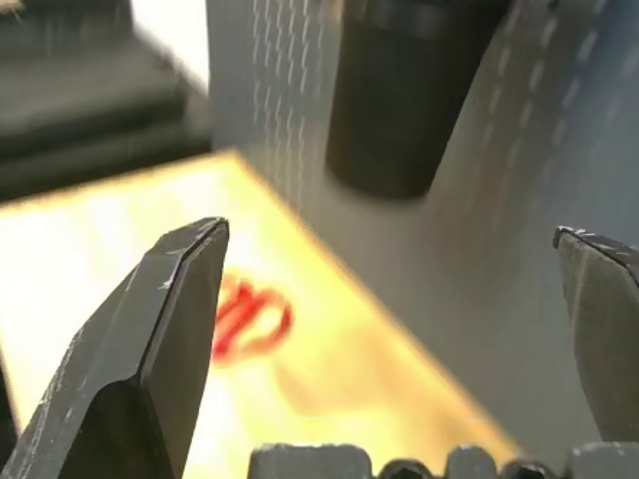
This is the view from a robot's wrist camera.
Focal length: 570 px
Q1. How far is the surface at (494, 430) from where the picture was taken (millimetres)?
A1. Close to 424 mm.

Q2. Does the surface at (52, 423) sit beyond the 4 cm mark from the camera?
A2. yes

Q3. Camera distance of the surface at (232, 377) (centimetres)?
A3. Its depth is about 45.7 cm.

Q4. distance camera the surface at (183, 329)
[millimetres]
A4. The surface at (183, 329) sits about 99 mm away.

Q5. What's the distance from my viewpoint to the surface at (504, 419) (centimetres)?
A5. 41.1 cm, roughly.

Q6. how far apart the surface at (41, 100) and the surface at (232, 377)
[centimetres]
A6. ~68.8 cm

